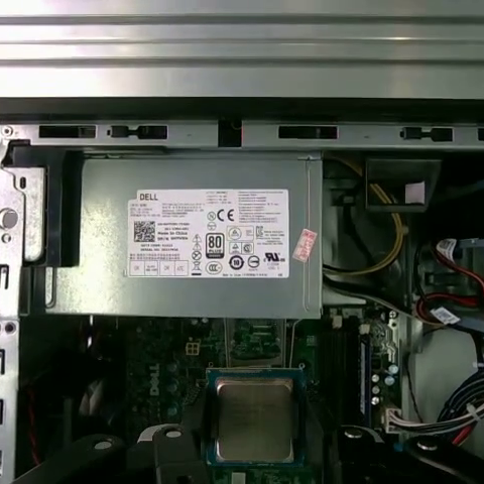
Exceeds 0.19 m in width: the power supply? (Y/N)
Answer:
N
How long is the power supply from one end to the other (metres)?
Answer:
0.11 m
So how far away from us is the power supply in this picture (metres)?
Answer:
0.19 m
